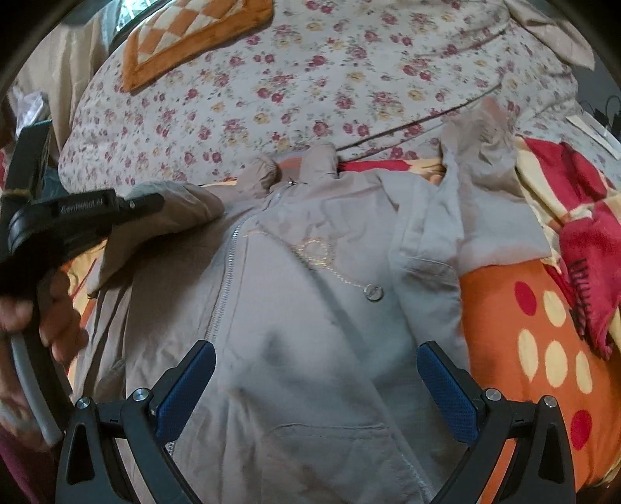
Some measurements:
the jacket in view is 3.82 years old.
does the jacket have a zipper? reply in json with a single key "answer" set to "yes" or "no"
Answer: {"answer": "yes"}
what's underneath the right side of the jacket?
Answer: an orange fabric with cream and red spots is under the right side of the jacket.
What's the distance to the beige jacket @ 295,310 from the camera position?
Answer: 16.6 cm
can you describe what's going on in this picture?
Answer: a pale greyish-beige jacket is spread out over colourful fabrics, including an orange spotted one and a floral one behind it. two black gripper fingers with blue pads reach in from the bottom of the view. at the left, a hand is holding a black device.
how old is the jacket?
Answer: the jacket is 3.82 years old.
